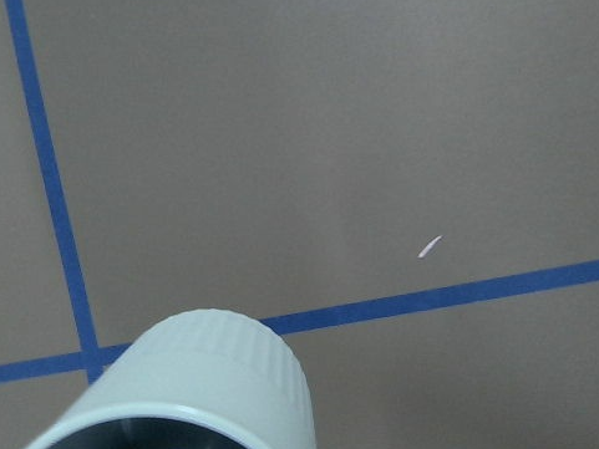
### The spot at pixel (x=222, y=409) nearer to the lens than the spot at pixel (x=283, y=399)? Reply YES or NO.
YES

### what is distance of the spot at pixel (x=173, y=76) to the camera
In mm, please. Reply in plain English.
Measured from the camera, the spot at pixel (x=173, y=76) is 300 millimetres away.

### Is the spot at pixel (x=401, y=101) less than 130 millimetres away from where the picture was taken? Reply YES or NO.
NO

### Depth to the spot at pixel (x=250, y=282), please. In mm, please. Reply in plain English.
The camera is separated from the spot at pixel (x=250, y=282) by 301 millimetres.

### Depth reading at the spot at pixel (x=430, y=49)? In mm, please. Reply in plain English.
The range from the camera to the spot at pixel (x=430, y=49) is 287 millimetres.

### Compute the depth of the spot at pixel (x=470, y=144) in camera coordinates. In mm, please. Reply in plain English.
The spot at pixel (x=470, y=144) appears at a camera distance of 287 millimetres.

